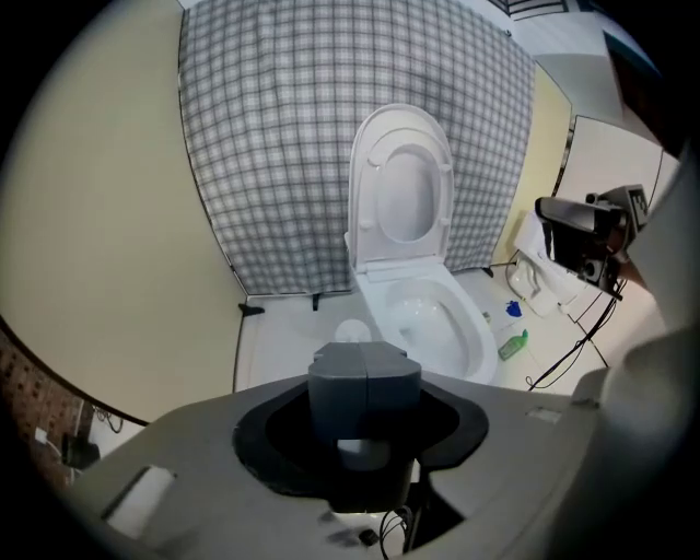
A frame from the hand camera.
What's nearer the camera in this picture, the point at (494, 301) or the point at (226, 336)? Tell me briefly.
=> That's the point at (226, 336).
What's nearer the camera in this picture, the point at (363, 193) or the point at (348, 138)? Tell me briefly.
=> That's the point at (363, 193).
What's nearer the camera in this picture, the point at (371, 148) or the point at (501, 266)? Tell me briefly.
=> That's the point at (371, 148).
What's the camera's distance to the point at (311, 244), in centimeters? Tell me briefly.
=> About 81.3 cm.
